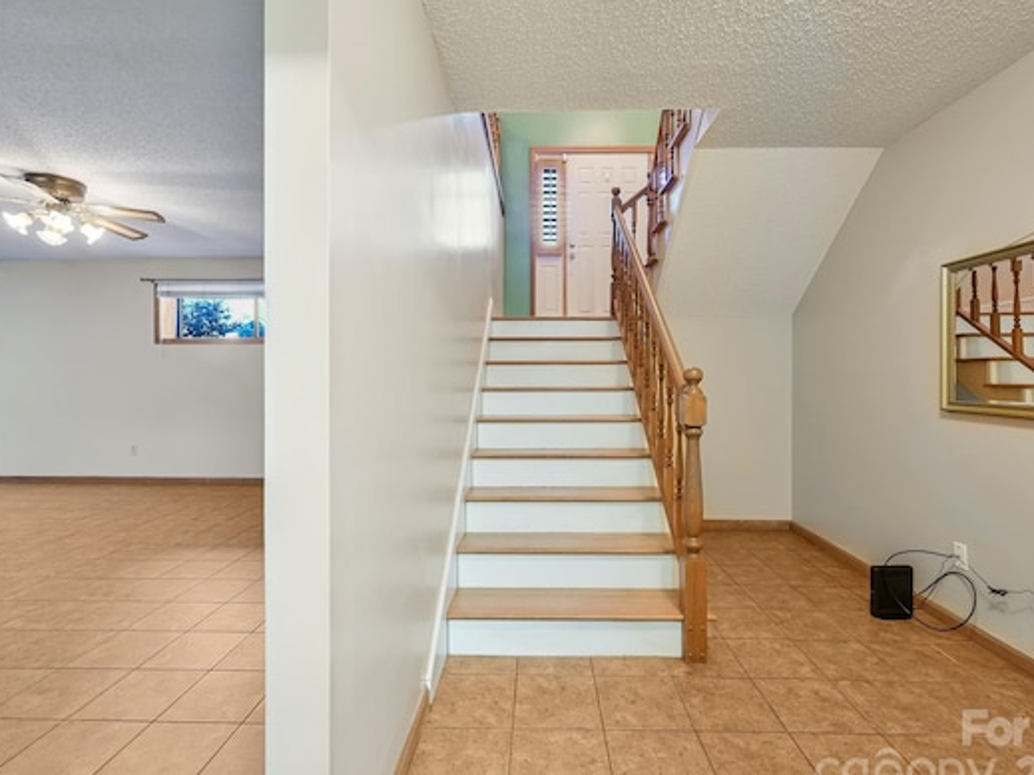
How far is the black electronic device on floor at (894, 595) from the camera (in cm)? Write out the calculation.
Edges: (891, 564), (891, 620)
Actual size ~ 27.1 cm
Apparent size = 620 - 564 = 56 px
Focal length ~ 530 px
Distance = focal length * actual size / apparent size = 530 * 27.1 / 56 = 256.5 cm
